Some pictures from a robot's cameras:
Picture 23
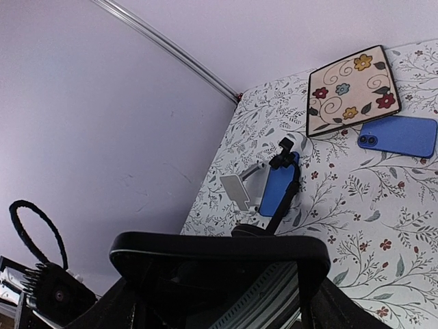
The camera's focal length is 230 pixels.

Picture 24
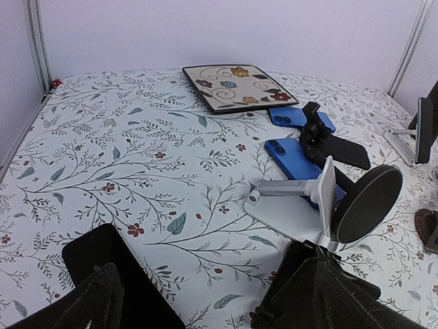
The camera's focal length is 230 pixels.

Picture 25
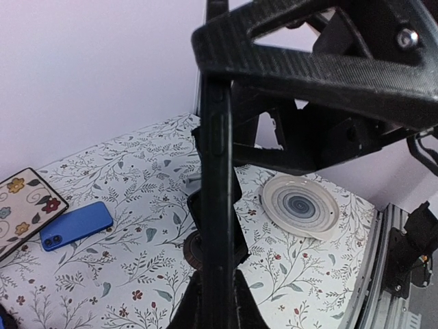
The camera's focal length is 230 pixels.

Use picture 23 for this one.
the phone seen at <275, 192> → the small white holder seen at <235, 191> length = 0.084 metres
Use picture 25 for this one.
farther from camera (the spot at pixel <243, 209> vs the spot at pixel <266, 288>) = the spot at pixel <243, 209>
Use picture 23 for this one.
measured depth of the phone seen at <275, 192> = 0.478 metres
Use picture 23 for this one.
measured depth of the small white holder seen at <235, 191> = 0.492 metres
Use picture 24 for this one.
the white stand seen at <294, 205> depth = 0.296 metres
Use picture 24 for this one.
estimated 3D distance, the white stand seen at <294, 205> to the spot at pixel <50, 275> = 0.310 metres
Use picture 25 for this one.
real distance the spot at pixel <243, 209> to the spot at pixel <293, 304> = 0.220 metres
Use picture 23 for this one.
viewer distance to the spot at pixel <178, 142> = 0.776 metres
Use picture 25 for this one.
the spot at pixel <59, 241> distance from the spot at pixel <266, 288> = 0.360 metres
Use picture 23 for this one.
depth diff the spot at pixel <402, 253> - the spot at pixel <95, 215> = -0.389 metres
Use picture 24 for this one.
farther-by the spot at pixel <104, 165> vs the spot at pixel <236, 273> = 0.085 metres
